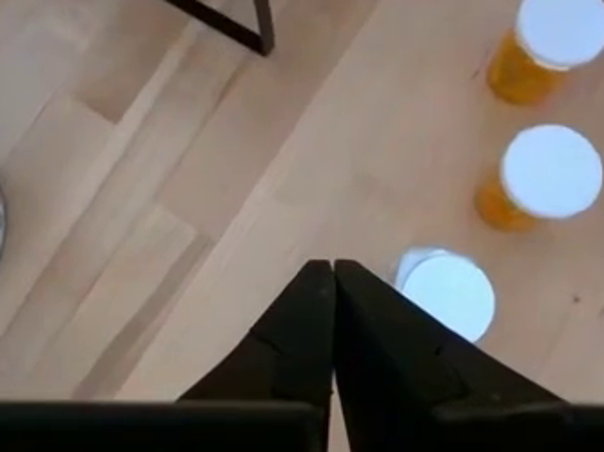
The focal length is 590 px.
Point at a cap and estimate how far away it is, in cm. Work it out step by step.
Pixel: (552, 164)
Edges: (501, 172), (603, 172)
Span in pixels = 603 - 501 = 102 px
Real span ≈ 4.7 cm
Depth = focal length · real span / span in pixels = 590 · 4.7 / 102 = 27.2 cm
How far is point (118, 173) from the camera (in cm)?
35.0
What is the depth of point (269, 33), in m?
0.340
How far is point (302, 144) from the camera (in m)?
0.348
